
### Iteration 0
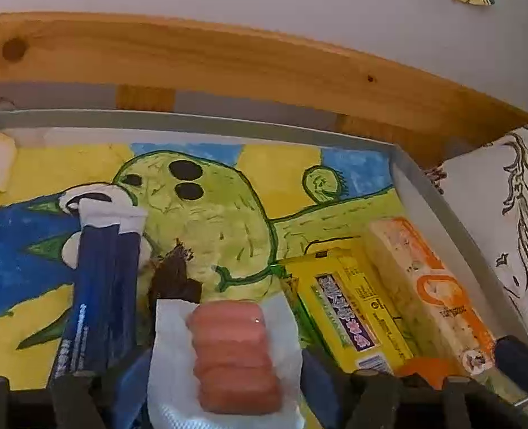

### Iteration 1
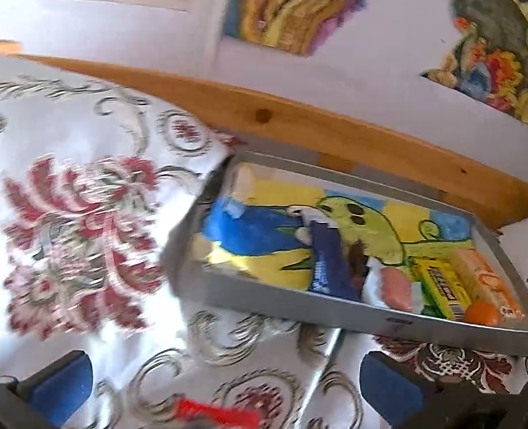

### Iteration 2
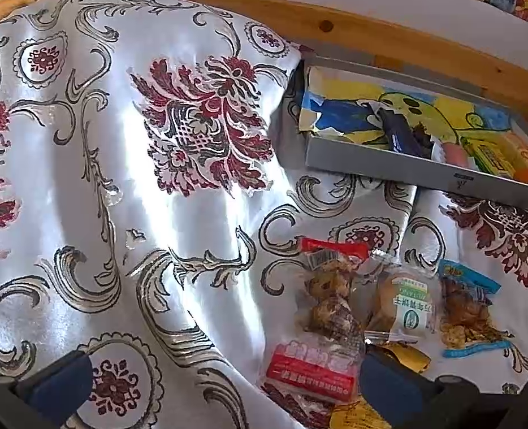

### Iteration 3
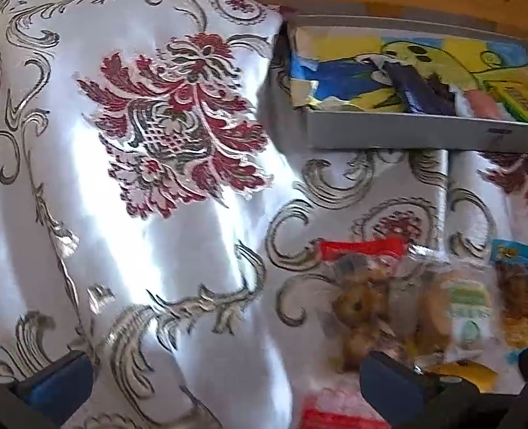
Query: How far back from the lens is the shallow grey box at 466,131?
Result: Approximately 310 mm.
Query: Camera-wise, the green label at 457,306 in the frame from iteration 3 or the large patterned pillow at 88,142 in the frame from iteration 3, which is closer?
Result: The green label.
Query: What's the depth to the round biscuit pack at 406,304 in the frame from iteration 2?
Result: Approximately 293 mm.
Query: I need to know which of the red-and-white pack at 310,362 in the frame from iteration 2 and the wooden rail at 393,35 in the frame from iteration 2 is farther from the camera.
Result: The wooden rail.
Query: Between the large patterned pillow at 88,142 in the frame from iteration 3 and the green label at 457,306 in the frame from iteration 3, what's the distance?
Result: Approximately 251 mm.
